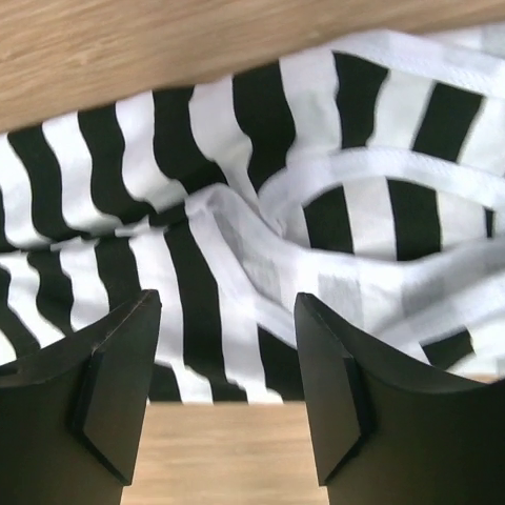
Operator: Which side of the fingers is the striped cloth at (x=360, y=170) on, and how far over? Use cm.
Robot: Roughly 5.8 cm to the right.
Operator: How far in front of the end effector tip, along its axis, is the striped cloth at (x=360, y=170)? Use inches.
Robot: About 2.3 in along the axis.
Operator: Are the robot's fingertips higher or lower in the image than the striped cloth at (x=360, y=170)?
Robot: The robot's fingertips are lower in the image.
